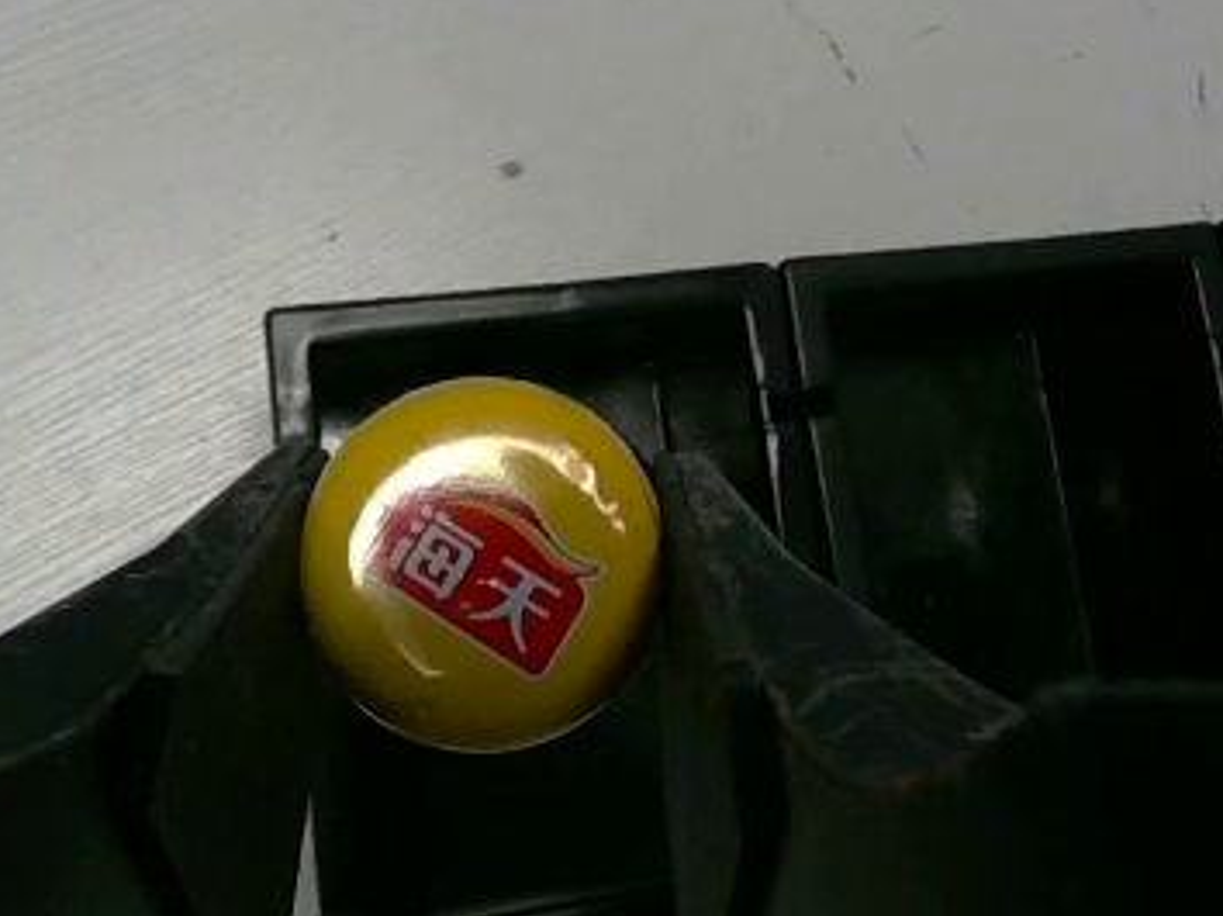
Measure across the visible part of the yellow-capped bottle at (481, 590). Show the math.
Physical size ≈ 3.3 cm
Endpoints: (481, 381), (481, 748)
Size in the image = 748 - 381 = 367 px
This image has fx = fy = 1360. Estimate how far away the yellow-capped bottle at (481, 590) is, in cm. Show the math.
Distance from the camera = focal length × physical size / size in the image = 1360 × 3.3 / 367 = 12.2 cm
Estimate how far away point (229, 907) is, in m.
0.09
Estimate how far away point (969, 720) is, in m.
0.07
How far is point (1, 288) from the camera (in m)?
0.36
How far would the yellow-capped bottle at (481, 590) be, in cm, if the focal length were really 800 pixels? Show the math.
Distance from the camera = focal length × physical size / size in the image = 800 × 3.3 / 367 = 7.2 cm
